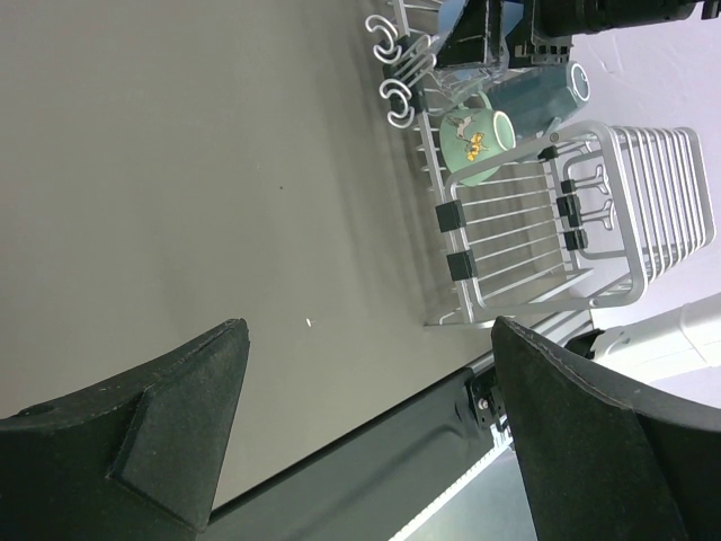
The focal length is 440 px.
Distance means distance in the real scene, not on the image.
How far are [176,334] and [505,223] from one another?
50.4cm

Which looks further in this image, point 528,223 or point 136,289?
point 528,223

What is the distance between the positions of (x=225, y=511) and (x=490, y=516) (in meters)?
0.37

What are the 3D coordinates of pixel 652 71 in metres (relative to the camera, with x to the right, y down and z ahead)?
(0.455, -0.317, 0.690)

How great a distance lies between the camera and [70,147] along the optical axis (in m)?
0.31

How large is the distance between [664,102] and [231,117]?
67.3 centimetres

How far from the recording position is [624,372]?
0.48 meters

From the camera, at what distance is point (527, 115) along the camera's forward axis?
1.844ft

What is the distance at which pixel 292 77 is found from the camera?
445 mm

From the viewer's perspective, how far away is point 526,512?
0.62m

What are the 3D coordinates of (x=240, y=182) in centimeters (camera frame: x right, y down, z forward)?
(-11.3, -8.0, 39.4)

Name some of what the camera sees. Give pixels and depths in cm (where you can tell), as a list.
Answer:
- rack [563, 242]
- mug [473, 138]: 49.9 cm
- blue tumbler [549, 96]: 53.6 cm

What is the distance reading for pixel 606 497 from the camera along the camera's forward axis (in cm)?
7.6

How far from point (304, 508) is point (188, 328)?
0.19 metres

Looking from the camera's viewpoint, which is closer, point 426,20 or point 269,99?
point 269,99

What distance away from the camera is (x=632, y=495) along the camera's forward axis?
0.07 metres

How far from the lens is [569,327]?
0.78 m

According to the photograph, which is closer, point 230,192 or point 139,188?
point 139,188
